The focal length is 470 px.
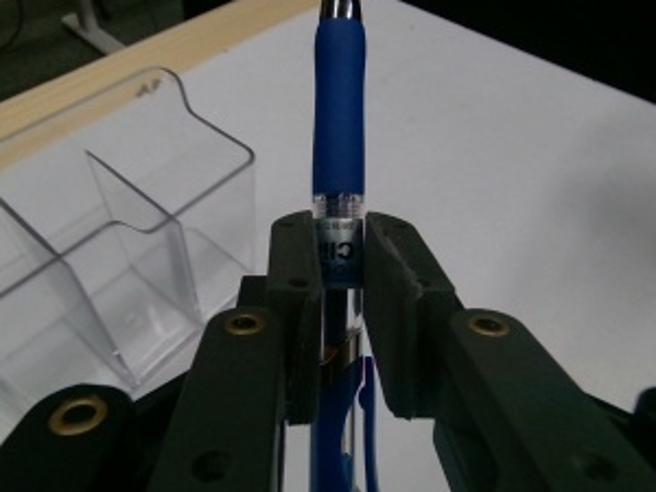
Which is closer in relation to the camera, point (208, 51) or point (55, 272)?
point (55, 272)

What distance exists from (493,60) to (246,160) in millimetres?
312

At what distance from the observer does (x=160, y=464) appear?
0.159 feet

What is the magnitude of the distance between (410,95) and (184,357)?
0.26 metres

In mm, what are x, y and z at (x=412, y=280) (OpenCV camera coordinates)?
(15, 6, 84)

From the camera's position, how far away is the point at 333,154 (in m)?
0.11

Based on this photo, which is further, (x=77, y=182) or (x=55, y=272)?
(x=77, y=182)

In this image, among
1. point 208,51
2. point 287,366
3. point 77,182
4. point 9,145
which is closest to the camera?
point 287,366

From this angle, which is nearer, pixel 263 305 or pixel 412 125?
pixel 263 305

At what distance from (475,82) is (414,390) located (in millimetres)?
364

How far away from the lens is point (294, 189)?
0.962 feet

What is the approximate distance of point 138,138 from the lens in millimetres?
202

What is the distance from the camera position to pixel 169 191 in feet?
0.72

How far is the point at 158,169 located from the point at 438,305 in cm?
17.2

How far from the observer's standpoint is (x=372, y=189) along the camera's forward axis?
30.1 centimetres

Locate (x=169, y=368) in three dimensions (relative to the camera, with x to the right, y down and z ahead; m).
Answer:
(-0.073, 0.056, 0.213)

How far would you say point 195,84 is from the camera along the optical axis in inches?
13.83

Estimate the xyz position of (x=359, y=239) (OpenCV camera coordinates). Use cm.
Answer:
(0.7, -0.1, 10.8)

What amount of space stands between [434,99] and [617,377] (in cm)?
23.1

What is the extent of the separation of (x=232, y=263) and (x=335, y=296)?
0.12 meters

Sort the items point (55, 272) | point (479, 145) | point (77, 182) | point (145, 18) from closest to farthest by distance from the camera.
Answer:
point (55, 272) → point (77, 182) → point (479, 145) → point (145, 18)

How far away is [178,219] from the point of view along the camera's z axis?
0.17 m

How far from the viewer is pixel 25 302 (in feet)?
0.42
